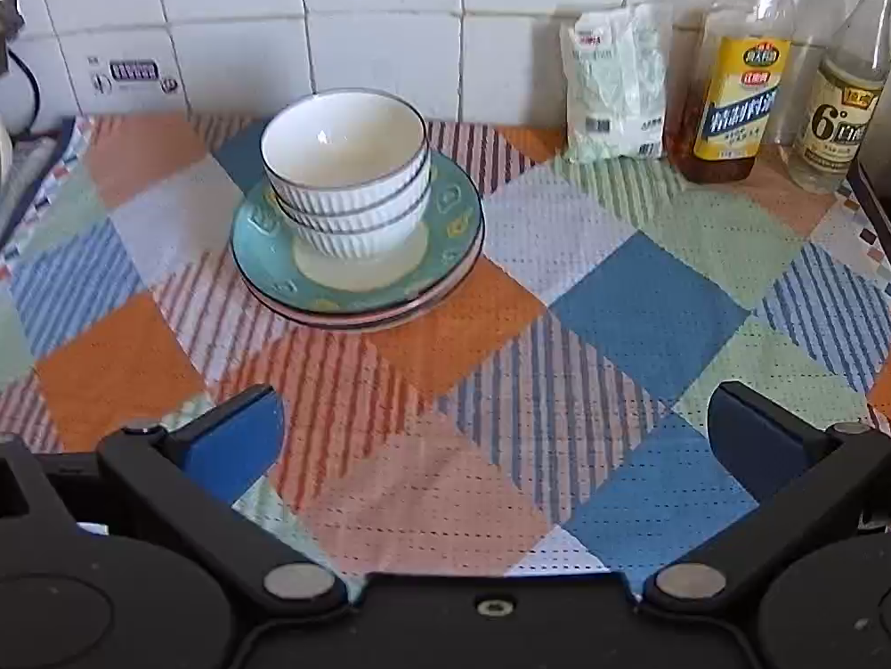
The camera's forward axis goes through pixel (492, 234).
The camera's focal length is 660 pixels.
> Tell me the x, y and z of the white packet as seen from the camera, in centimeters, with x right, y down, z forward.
[10.8, -17.1, 56.5]
